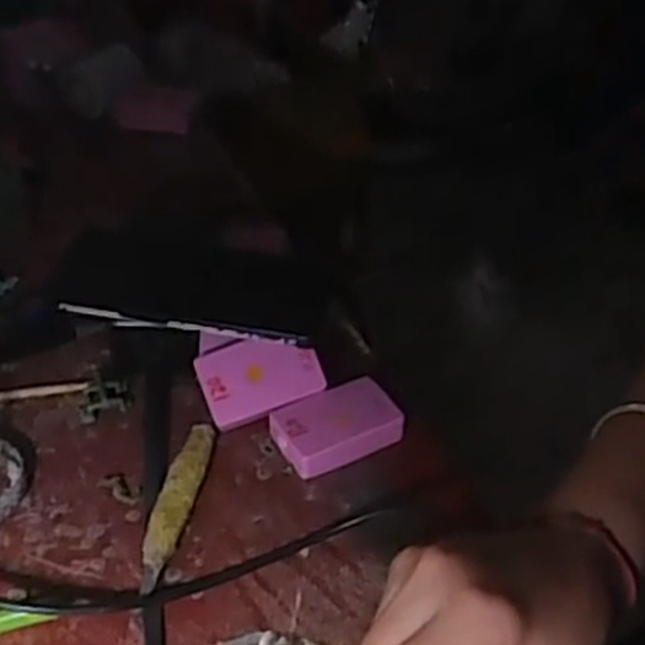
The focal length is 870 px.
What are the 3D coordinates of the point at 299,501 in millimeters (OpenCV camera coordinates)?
(-13, 98, 476)

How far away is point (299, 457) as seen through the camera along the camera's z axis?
48.3 centimetres

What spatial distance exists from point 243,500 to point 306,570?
0.193ft

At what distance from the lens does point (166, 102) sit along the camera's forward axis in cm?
82.7

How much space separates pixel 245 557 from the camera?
17.52 inches

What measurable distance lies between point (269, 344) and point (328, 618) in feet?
0.538

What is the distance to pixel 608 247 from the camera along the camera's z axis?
6.439 ft

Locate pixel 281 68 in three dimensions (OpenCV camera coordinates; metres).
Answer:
(-0.052, -0.329, 1.148)

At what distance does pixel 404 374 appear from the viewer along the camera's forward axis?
181.7 cm

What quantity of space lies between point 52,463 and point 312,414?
14.9cm

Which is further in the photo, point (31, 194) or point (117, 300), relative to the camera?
point (31, 194)

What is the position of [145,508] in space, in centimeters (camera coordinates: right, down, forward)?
(-9.5, 10.0, 47.3)

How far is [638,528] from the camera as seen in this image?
0.357m

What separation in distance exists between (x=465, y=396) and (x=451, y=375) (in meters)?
0.053

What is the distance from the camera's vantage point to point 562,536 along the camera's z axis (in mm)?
344

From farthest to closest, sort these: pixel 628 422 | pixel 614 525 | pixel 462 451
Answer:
pixel 462 451 → pixel 628 422 → pixel 614 525

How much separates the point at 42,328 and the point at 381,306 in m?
1.308

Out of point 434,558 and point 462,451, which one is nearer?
point 434,558

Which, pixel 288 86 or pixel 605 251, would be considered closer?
pixel 288 86

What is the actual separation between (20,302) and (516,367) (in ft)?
4.528

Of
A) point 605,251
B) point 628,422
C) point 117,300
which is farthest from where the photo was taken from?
point 605,251

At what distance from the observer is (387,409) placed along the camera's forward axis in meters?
0.505

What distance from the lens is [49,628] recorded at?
411 millimetres
